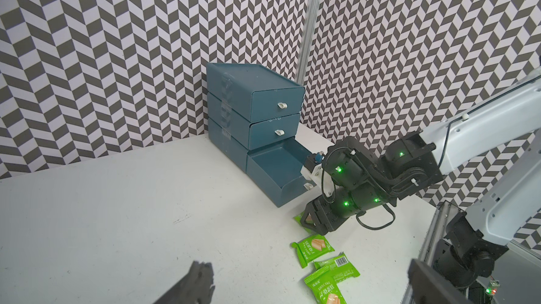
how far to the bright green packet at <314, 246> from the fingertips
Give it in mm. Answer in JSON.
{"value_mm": 367}
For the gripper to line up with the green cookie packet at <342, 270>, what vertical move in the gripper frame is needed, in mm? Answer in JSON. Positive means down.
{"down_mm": 294}
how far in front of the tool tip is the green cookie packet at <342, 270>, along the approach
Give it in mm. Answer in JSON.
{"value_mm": 199}
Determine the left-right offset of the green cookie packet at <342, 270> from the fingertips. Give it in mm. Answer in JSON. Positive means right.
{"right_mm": 85}
